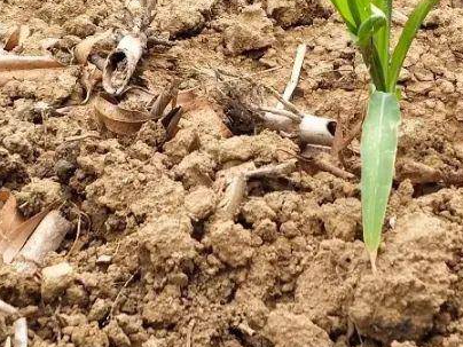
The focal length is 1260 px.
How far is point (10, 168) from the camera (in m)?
0.80
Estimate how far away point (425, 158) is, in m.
0.79
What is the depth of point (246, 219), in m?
0.74
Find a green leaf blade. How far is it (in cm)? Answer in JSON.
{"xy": [377, 164], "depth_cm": 69.2}
